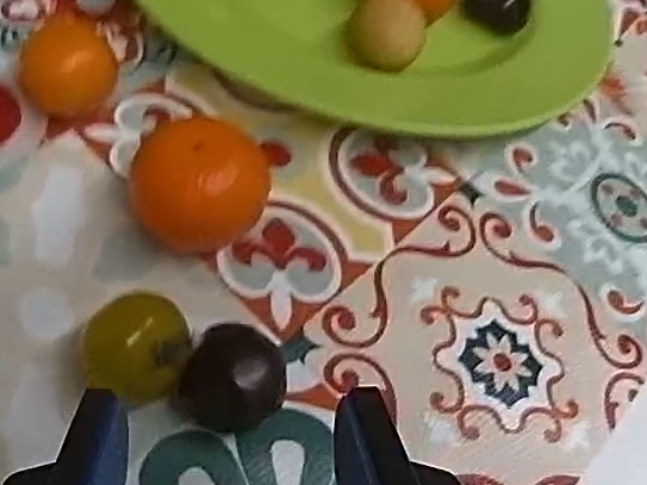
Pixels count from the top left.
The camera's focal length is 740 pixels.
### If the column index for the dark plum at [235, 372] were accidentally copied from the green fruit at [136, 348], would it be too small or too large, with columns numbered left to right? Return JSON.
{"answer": "too small"}

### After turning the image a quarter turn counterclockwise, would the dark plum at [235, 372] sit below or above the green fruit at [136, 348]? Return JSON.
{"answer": "above"}

